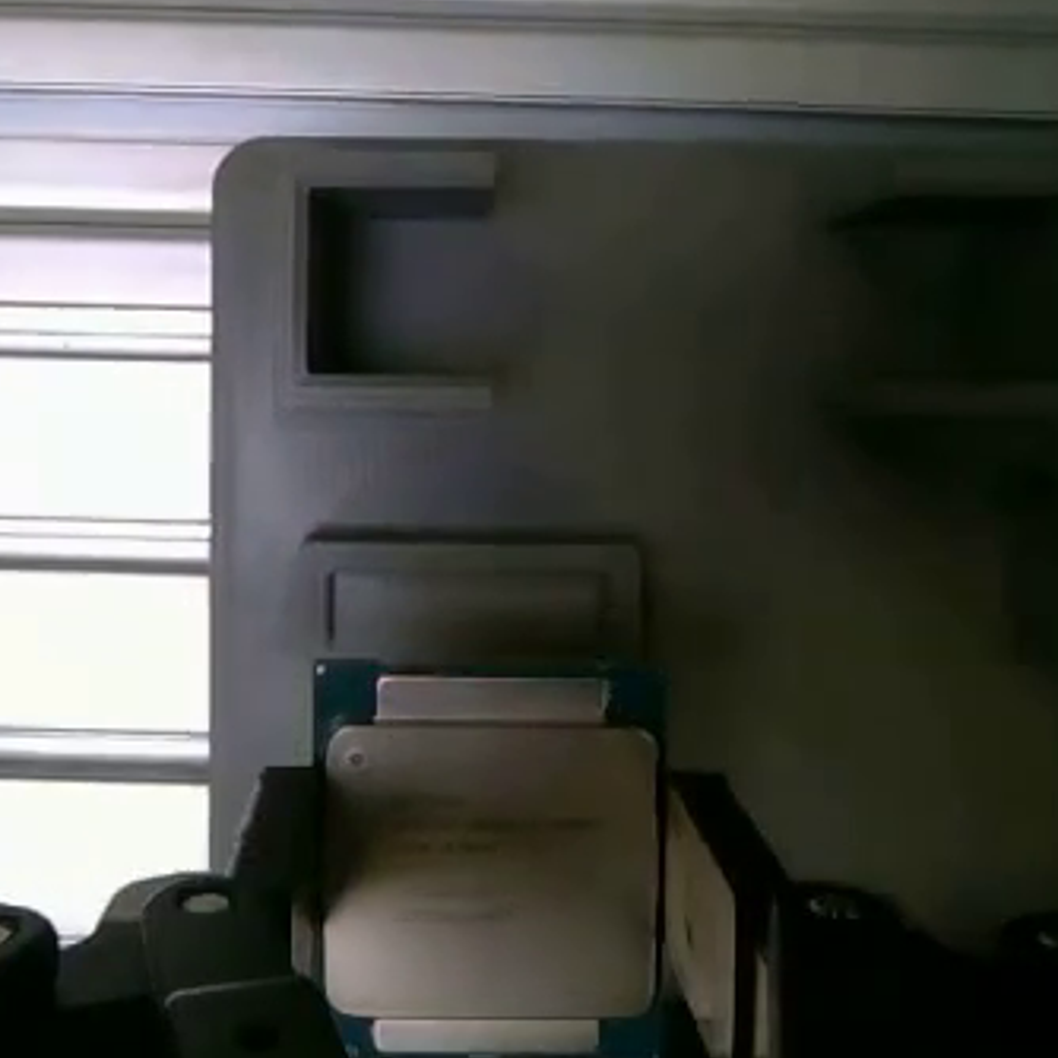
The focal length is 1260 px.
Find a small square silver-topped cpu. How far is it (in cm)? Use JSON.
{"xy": [495, 847], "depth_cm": 15.7}
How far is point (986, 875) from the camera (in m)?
0.230
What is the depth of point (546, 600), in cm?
21.5
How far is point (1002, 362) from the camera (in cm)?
21.3
